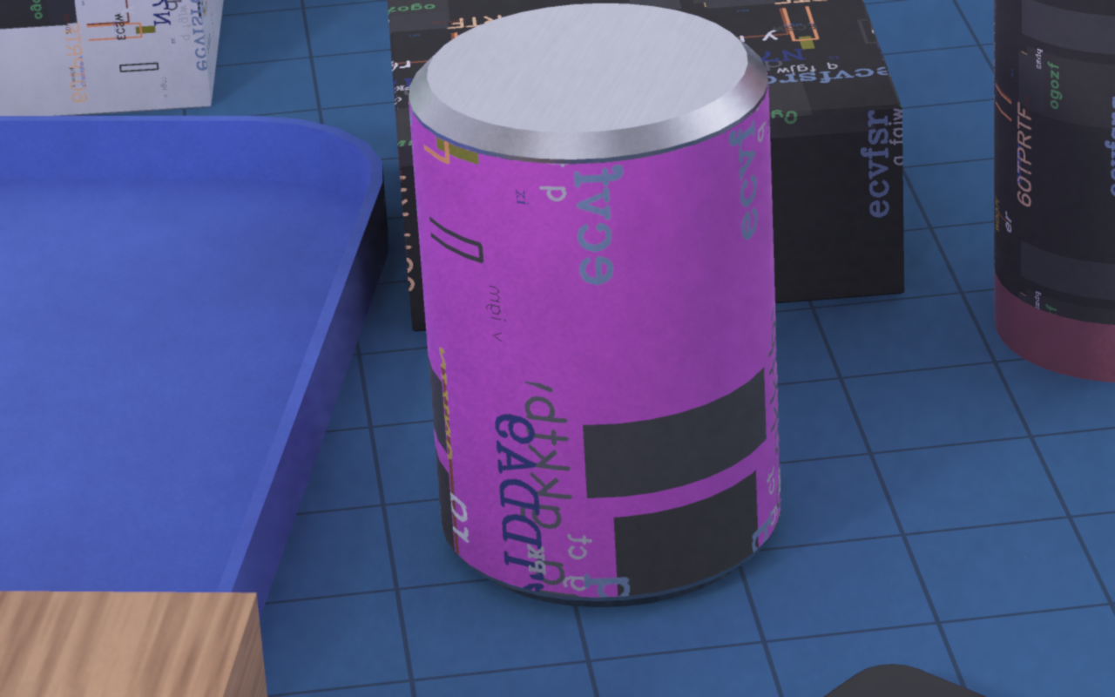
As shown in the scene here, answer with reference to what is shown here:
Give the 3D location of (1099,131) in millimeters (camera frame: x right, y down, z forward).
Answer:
(121, -49, 855)

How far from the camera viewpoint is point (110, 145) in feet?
3.281

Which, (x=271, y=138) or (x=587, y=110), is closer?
(x=587, y=110)

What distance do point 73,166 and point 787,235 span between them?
0.202 meters

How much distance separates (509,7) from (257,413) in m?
0.144

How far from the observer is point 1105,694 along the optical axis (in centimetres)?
76.8

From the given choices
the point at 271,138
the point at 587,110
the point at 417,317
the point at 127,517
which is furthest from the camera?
the point at 271,138

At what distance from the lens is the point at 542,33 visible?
2.631ft

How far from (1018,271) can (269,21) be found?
297 mm

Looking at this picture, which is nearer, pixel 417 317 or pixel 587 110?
pixel 587 110

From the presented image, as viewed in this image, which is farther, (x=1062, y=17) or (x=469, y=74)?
(x=1062, y=17)

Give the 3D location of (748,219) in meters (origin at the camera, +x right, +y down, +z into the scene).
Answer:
(0.039, -0.026, 0.781)

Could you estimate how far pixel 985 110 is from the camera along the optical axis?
1.021m

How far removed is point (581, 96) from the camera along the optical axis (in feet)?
2.533

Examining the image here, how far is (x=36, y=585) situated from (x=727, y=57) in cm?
18.8

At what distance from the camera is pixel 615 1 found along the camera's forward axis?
3.184 ft

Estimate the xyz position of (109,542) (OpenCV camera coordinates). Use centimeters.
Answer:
(-9.8, 4.2, 83.7)

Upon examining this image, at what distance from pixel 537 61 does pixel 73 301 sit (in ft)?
0.647

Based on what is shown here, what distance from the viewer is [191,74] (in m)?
1.045

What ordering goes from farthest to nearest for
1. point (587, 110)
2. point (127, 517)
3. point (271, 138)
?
point (271, 138) > point (127, 517) > point (587, 110)

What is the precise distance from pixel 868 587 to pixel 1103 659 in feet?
0.183

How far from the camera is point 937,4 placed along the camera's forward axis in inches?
42.80

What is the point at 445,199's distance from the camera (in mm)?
775
